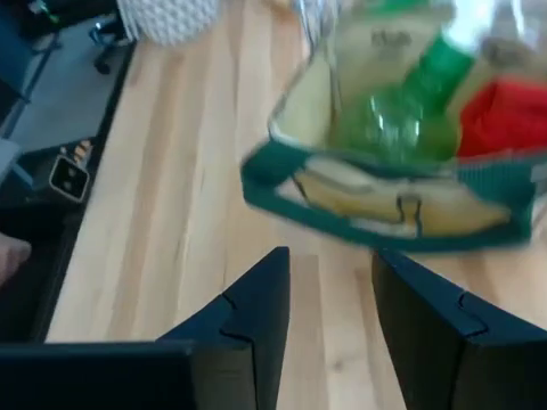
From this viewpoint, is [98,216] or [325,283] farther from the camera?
[98,216]

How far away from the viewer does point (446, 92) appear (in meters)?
0.225

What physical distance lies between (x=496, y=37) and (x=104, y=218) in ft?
1.333

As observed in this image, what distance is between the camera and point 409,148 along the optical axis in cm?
23.3

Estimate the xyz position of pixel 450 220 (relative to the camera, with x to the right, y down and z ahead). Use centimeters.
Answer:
(10.5, 0.9, 21.1)

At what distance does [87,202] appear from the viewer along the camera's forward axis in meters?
0.451

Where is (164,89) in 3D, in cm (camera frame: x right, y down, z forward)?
(-14.9, -16.0, 52.2)

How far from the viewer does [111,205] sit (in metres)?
0.437

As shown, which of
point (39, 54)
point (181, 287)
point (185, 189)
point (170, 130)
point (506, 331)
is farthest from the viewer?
point (39, 54)

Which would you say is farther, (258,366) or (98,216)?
(98,216)

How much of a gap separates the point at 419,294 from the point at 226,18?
587 millimetres

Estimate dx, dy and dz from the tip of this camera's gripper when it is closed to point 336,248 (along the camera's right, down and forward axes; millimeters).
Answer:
(35, 20, 207)

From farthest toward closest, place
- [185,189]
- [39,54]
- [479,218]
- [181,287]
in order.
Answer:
1. [39,54]
2. [185,189]
3. [181,287]
4. [479,218]

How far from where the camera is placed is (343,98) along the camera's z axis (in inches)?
11.61

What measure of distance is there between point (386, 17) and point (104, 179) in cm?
37.0

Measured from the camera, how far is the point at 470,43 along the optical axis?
0.672ft

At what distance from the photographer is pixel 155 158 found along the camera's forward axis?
0.453 metres

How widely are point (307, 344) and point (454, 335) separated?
9.49 inches

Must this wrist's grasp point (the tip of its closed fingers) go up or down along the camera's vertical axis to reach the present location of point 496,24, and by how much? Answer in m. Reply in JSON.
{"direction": "up", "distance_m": 0.120}

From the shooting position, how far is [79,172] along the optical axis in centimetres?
44.8

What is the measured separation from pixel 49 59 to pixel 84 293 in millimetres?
2860

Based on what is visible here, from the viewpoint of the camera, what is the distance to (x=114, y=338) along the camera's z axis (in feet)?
1.134

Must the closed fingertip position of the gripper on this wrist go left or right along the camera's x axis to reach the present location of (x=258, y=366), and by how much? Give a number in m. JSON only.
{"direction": "left", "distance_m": 0.022}

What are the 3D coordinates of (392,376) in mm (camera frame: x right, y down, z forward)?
(83, 119, 251)

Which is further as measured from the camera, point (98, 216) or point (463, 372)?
point (98, 216)

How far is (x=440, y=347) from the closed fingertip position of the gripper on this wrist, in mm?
46

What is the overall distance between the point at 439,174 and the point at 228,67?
389 mm
